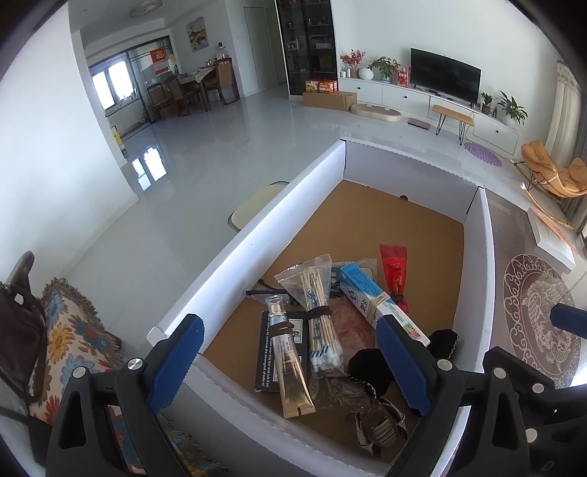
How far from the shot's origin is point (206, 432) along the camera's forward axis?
0.62 m

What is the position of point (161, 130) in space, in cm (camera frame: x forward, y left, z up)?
(295.4, 211.4, 210.5)

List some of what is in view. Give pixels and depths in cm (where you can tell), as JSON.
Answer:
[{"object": "dark television", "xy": [445, 76]}, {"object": "long white cabinet", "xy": [433, 99], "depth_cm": 168.3}, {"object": "orange lounge chair", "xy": [550, 174]}]

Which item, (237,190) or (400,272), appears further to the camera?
(237,190)

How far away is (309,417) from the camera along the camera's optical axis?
20.8cm

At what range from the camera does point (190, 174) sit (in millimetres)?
1694

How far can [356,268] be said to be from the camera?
273mm

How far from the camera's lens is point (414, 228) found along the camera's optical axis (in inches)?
14.68

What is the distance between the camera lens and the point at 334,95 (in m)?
2.16

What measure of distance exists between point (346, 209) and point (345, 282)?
0.637ft

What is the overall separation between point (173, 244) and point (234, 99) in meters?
3.53

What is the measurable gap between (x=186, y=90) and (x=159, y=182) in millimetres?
2764

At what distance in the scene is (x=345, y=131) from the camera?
189.3 cm

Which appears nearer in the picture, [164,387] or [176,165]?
[164,387]

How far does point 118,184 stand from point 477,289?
2002mm

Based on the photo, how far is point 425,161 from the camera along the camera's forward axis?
34.3 cm

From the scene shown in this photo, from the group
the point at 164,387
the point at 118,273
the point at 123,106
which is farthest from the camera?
the point at 123,106

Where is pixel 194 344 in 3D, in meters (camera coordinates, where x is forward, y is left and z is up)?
(0.093, 0.043, -0.041)
